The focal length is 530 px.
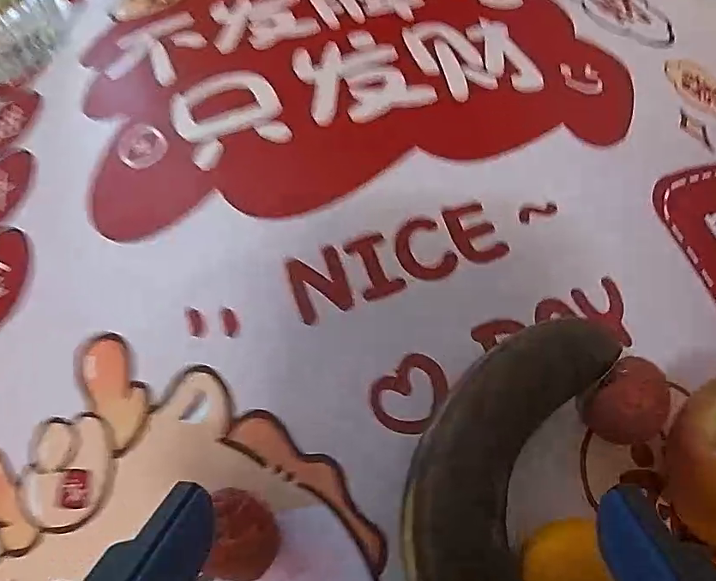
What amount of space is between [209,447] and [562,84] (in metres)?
0.266

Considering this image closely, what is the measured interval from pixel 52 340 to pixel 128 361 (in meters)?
0.044

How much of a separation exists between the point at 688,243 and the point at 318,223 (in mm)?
177

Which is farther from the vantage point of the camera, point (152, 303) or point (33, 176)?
point (33, 176)

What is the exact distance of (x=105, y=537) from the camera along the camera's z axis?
0.544 ft

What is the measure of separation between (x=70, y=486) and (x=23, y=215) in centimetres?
15.4

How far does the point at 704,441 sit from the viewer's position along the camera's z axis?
133 millimetres

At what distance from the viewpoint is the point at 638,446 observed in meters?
0.174

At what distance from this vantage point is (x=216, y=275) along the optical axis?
218 mm

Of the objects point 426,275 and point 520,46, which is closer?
point 426,275

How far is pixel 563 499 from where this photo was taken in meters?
0.167

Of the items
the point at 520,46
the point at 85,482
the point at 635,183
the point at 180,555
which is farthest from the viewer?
the point at 520,46

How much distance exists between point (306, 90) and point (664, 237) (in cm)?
20.0

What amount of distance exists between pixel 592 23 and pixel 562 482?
1.017 feet

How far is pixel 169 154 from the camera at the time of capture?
0.256m

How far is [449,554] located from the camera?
13.7 cm

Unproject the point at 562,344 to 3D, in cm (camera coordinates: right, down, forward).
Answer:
(7.0, 1.8, 17.1)

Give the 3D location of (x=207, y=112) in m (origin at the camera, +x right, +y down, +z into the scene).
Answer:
(-0.083, -0.098, 0.270)

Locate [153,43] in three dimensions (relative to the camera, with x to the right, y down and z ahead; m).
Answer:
(-0.140, -0.171, 0.313)

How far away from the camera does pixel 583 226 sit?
224mm

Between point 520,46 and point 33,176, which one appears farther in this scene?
point 520,46

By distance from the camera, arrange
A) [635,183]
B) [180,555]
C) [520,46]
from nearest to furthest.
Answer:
1. [180,555]
2. [635,183]
3. [520,46]

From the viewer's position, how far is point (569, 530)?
5.49 inches
